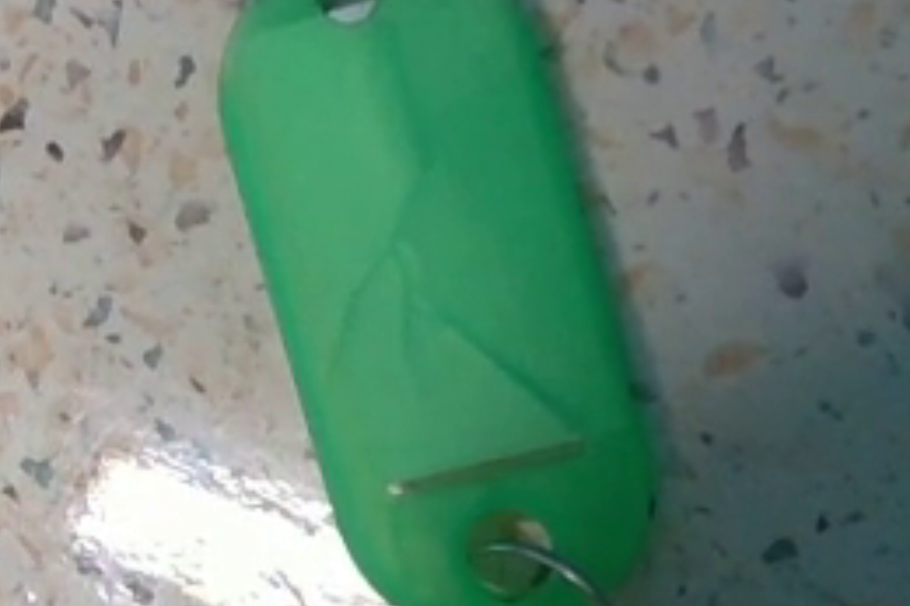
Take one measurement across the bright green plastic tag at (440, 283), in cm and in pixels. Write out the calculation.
Actual size ≈ 2.2 cm
Edge pixels: (283, 328), (592, 240)
Size in the image = √((592 - 283)² + (328 - 240)²) = 321 px
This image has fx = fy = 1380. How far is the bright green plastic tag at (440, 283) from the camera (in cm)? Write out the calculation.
Depth = focal length × actual size / size in the image = 1380 × 2.2 / 321 = 9.5 cm
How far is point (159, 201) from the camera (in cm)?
10.2
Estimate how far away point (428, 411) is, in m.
0.093
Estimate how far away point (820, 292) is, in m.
0.088
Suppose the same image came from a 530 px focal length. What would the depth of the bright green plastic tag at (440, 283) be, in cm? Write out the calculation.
Depth = focal length × actual size / size in the image = 530 × 2.2 / 321 = 3.6 cm
